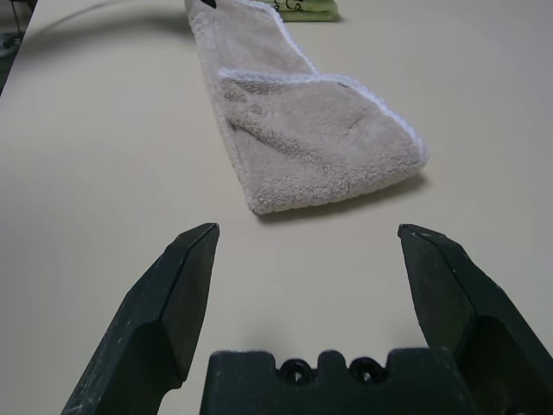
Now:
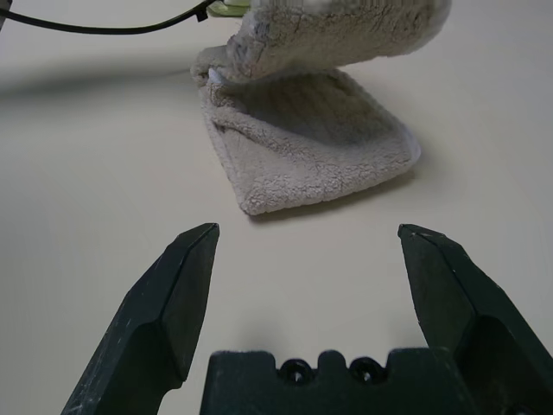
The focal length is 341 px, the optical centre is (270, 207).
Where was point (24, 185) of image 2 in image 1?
[29, 136]
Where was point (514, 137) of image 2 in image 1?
[465, 104]
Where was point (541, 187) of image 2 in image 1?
[482, 142]
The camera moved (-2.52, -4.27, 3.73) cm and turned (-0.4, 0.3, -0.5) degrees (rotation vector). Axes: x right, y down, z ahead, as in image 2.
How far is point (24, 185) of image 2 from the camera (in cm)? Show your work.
Match in image 1: (29, 136)
Lens distortion: small
Corrected for the turn = (29, 136) rotated by (0.4, -0.3, 0.5) degrees = (27, 131)
Parallax in y = 131 − 185 = -54 px
Pixels from centre = 131 − 207 = -76 px
Depth = (focal length × move down − pixels from centre × move ahead) ÷ parallax = (341 × (-4.27) − (-76) × 3.73) ÷ (-54) = (-1456.07 − (-283.48)) ÷ (-54) = -1172.59 ÷ (-54) = 21.7 cm
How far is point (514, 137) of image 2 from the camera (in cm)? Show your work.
Match in image 1: (465, 104)
Lens distortion: small
Corrected for the turn = (465, 104) rotated by (0.4, -0.3, 0.5) degrees = (464, 103)
Parallax in x = 464 − 514 = -50 px
Pixels from centre = 464 − 270 = 194 px
Depth = (focal length × move right − pixels from centre × move ahead) ÷ parallax = (341 × (-2.52) − 194 × 3.73) ÷ (-50) = (-859.32 − 723.62) ÷ (-50) = -1582.94 ÷ (-50) = 31.7 cm
